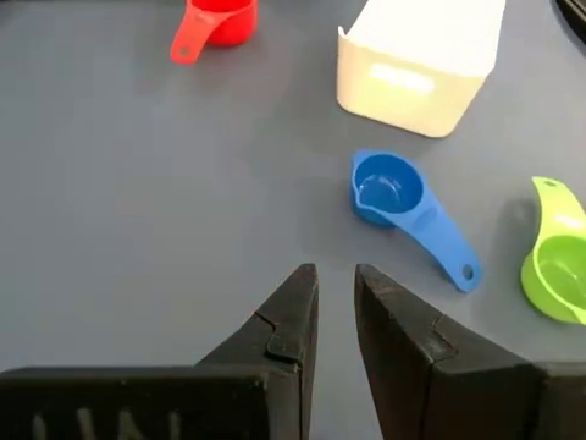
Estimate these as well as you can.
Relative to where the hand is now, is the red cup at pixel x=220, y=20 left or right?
left
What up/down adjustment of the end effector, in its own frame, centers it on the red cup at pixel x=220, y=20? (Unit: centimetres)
up 10.4
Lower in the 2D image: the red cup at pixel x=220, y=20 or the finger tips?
the finger tips
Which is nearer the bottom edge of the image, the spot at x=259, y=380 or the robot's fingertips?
the spot at x=259, y=380
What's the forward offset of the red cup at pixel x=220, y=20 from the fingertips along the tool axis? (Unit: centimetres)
36.7
